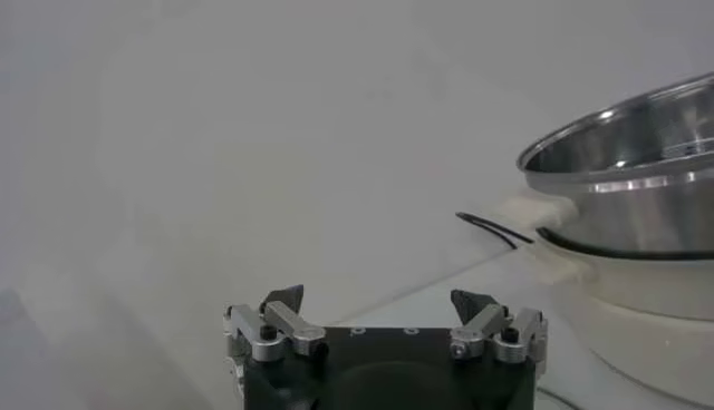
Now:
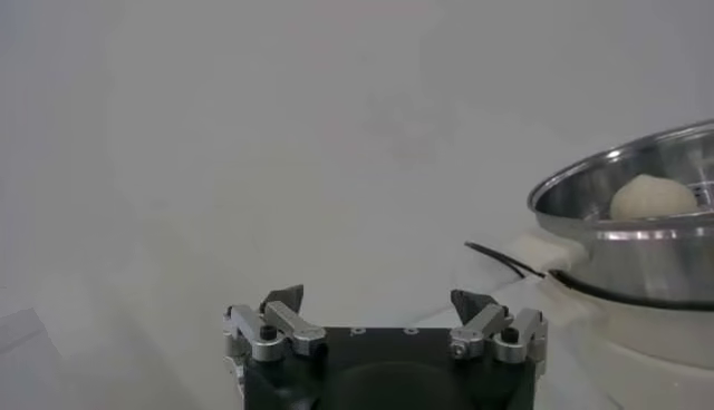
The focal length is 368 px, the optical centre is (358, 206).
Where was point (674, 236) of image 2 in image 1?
[665, 184]
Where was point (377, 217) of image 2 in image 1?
[366, 190]
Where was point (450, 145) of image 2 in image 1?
[439, 114]
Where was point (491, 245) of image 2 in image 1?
[483, 216]
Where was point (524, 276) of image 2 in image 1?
[516, 247]
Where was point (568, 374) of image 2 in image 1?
[559, 339]
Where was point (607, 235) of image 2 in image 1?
[598, 188]
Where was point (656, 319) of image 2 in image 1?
[647, 272]
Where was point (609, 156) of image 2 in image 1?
[602, 117]
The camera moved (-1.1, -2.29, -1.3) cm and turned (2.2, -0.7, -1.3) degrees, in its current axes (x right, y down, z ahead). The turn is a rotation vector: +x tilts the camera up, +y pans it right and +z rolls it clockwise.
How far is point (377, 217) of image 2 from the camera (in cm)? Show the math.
Match in image 1: (366, 190)
Lens distortion: small
Corrected for the turn = (366, 190) rotated by (-2.2, 0.7, 1.3) degrees = (371, 204)
Shift in y = 204 - 217 = -13 px
Pixels from centre = 204 - 206 = -2 px
Depth = (focal length * move down - pixels from centre * move ahead) / shift = (368 * (-2.29) - (-2) * (-1.3)) / (-13) = (-842.72 - 2.6) / (-13) = -845.32 / (-13) = 65.0 cm
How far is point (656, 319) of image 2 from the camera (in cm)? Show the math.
Match in image 1: (647, 272)
Lens distortion: small
Corrected for the turn = (647, 272) rotated by (-2.2, 0.7, 1.3) degrees = (655, 294)
Shift in y = 294 - 319 = -25 px
Pixels from centre = 294 - 206 = 88 px
Depth = (focal length * move down - pixels from centre * move ahead) / shift = (368 * (-2.29) - 88 * (-1.3)) / (-25) = (-842.72 - (-114.4)) / (-25) = -728.32 / (-25) = 29.1 cm
